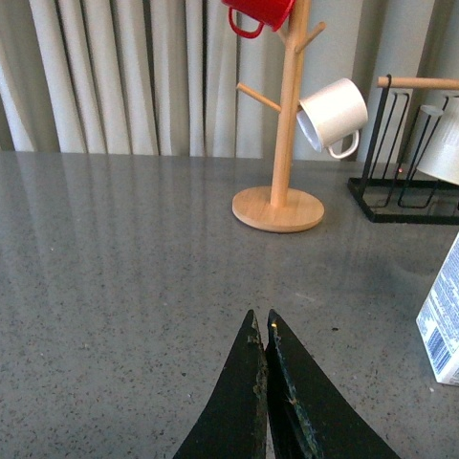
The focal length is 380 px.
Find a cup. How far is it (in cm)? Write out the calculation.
Location: (333, 114)
Opposite edges: (306, 136), (365, 106)
Size in pixels = sqrt((365 - 306)^2 + (136 - 106)^2) = 66 px
Actual size ≈ 8.0 cm
Depth = focal length * actual size / size in pixels = 380 * 8.0 / 66 = 46.1 cm
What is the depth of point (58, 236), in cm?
46.4
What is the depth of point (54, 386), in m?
0.277
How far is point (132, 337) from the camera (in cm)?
32.4
